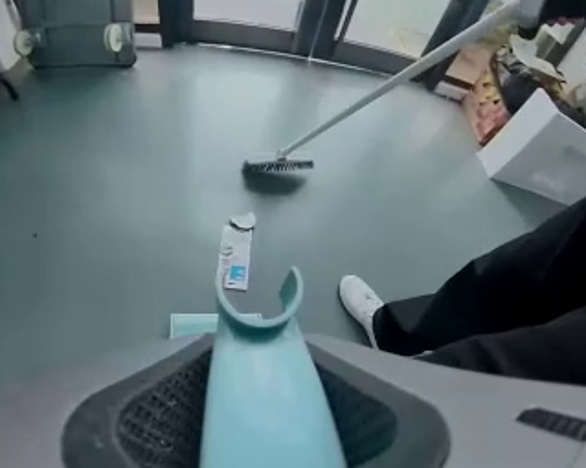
Operator: Checking: how far is the spot at (199, 55) from my camera right now, in feet?
Robot: 4.3
Operator: Need the camera-distance difference: the spot at (357, 98) minus the spot at (184, 245). [feet]
Robot: 2.0
Operator: If I'm looking through this camera, how far away is the spot at (208, 39), in feet?
Robot: 4.4
Operator: between the spot at (421, 107) and the spot at (307, 267) which is further from camera
Robot: spot at (421, 107)
Operator: Camera-to-spot at (370, 219) range, in feet?
Robot: 3.5
Operator: What distance separates the spot at (208, 39) from the spot at (370, 219), in feet?
Robot: 4.5
